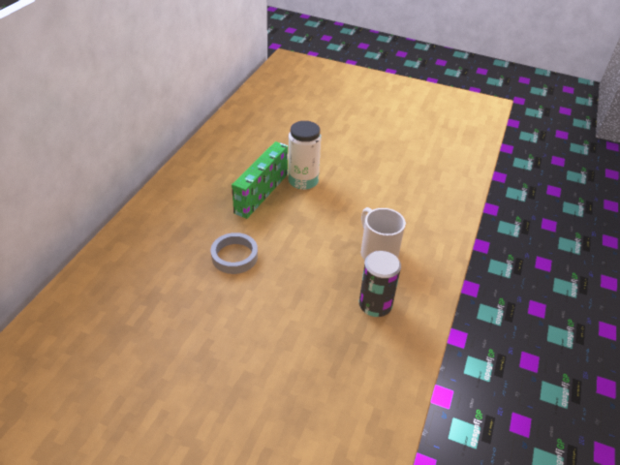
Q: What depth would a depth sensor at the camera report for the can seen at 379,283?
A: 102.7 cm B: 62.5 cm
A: A: 102.7 cm
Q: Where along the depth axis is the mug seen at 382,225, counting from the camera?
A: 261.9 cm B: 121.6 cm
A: B: 121.6 cm
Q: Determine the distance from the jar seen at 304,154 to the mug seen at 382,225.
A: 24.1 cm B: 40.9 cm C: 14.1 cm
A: A: 24.1 cm
